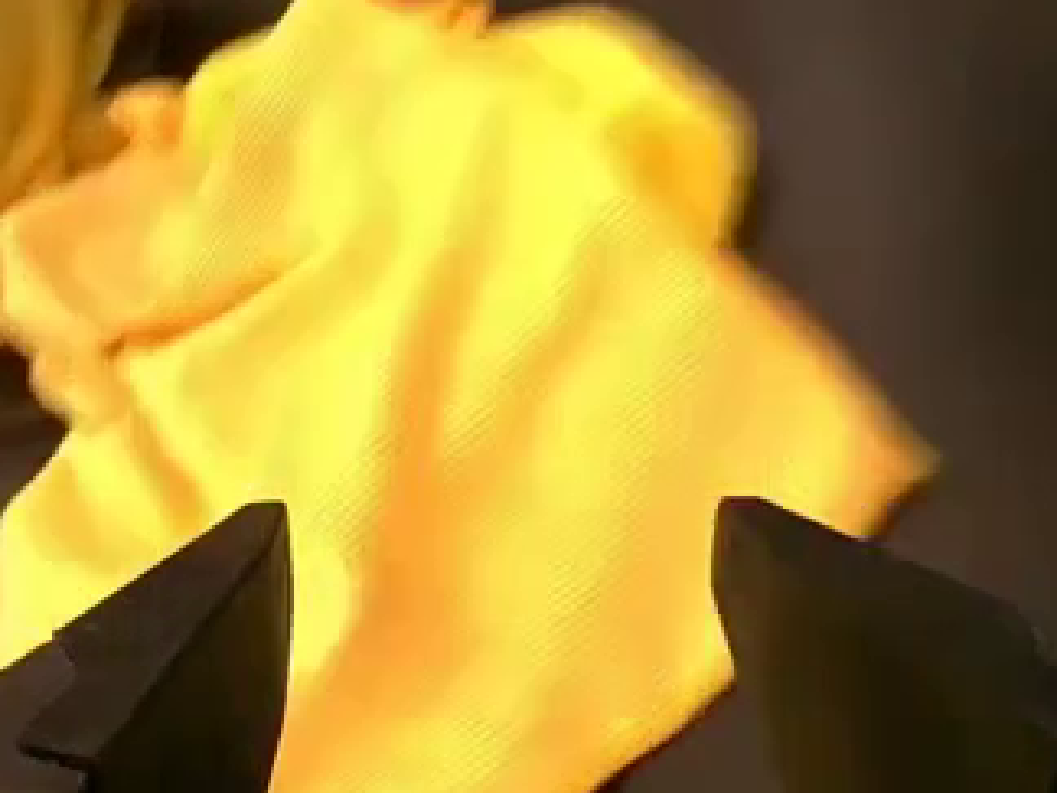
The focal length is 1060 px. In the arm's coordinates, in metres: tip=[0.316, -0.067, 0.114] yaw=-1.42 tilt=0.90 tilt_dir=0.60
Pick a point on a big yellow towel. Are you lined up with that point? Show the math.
Big yellow towel: at (458, 334)
Going straight down, the gripper lands at: (754, 708)
Error right in the picture ≈ -0.046 m
Error up in the picture ≈ 0.078 m
Picture right, in the arm's axes = (cos(yaw), sin(yaw)) = (cos(-1.42), sin(-1.42)) = (0.150, -0.989)
Picture up, in the arm's axes = (-sin(yaw), cos(yaw)) = (0.989, 0.150)
Move = error right × picture right + error up × picture up = -0.046 × (0.150, -0.989) + 0.078 × (0.989, 0.150) = (0.070, 0.057) m
New position = tip + move = (0.316, -0.067) + (0.070, 0.057) = (0.386, -0.010) m
Length of the move = √(0.070² + 0.057²) = 0.090 m
Lined up (within 0.02 m)? 0.090 ≥ 0.02, so no
